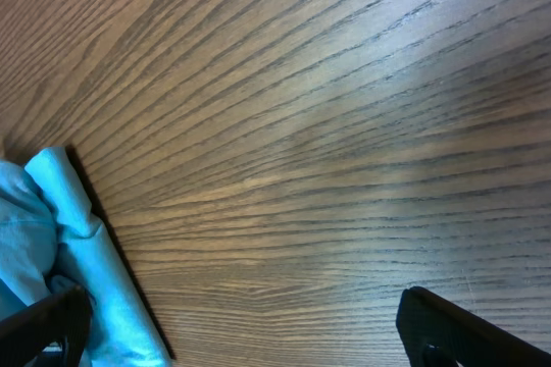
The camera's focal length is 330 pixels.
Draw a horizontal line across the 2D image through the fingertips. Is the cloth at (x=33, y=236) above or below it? The cloth at (x=33, y=236) appears above the fingertips in the 2D image.
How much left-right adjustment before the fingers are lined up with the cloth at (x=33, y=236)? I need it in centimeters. 16 cm left.
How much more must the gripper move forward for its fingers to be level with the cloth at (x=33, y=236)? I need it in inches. About 5 in along the axis.
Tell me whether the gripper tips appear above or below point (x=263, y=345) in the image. The gripper tips appear above point (x=263, y=345) in the image.
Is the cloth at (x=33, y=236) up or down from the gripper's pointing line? Move down.
